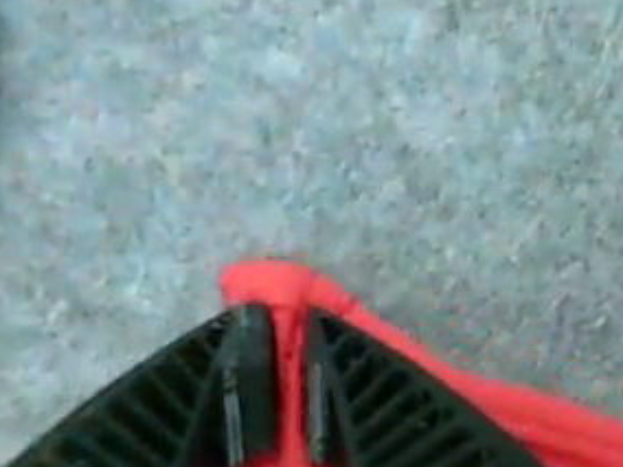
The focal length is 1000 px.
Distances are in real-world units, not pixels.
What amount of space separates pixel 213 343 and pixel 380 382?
0.072ft

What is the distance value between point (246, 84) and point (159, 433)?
1.80 inches

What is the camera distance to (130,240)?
5.07 inches

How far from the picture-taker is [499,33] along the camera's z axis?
12.9 centimetres

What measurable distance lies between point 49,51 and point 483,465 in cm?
7.1

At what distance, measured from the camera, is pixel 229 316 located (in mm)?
127

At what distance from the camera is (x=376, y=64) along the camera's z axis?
12.8cm

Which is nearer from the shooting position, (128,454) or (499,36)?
(128,454)

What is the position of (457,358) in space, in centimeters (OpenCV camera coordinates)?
(1.9, 1.7, 13.4)

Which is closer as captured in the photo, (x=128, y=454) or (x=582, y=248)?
(x=128, y=454)

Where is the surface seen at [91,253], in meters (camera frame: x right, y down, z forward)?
(-0.028, 0.002, 0.128)

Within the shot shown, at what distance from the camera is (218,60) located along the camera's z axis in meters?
0.126

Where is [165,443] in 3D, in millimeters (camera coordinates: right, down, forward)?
(-15, 22, 105)

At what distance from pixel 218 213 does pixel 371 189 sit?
0.066ft

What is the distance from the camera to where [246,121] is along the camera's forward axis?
0.128m

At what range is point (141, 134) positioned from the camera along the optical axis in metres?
0.127

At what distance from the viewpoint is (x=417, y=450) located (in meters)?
0.102

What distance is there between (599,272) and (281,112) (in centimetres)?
4.8

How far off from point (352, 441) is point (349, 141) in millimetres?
41

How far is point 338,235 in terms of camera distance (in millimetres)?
131
